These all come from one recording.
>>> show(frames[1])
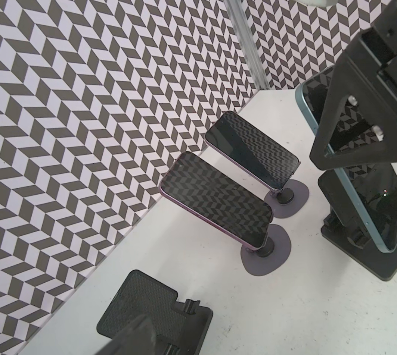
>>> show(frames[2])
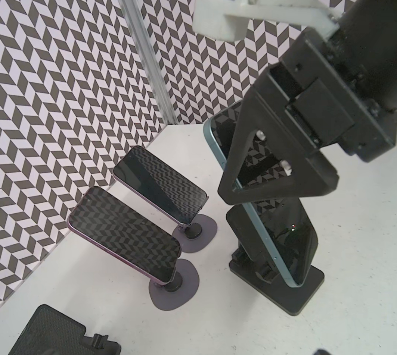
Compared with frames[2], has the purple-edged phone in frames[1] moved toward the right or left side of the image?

right

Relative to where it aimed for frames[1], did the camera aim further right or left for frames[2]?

right

